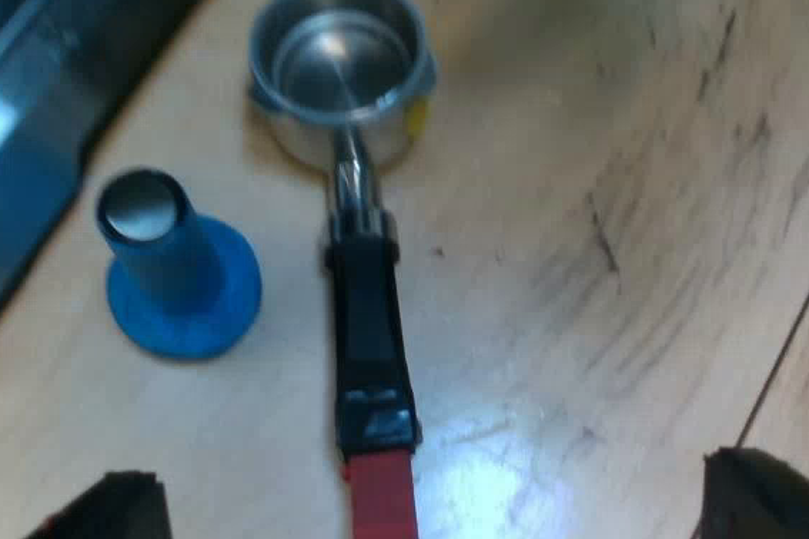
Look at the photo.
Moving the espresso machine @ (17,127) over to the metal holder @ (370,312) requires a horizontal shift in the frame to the right.
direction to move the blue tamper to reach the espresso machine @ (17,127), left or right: left
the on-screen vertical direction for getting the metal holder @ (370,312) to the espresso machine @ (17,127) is up
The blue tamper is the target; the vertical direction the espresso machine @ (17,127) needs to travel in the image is down.
